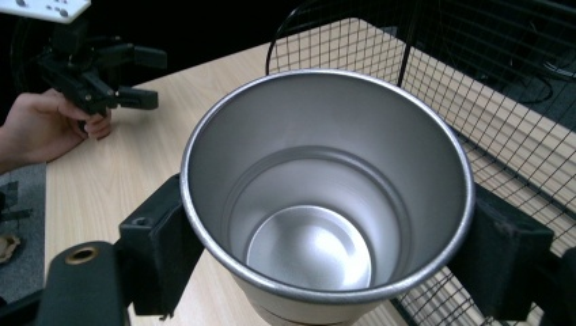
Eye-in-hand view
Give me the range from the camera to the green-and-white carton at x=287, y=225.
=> not in this picture
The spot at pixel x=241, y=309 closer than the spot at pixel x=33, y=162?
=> yes
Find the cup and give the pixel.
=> x=326, y=204
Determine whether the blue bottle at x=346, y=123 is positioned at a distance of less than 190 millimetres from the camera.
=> not in frame
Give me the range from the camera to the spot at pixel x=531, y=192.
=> 314 millimetres
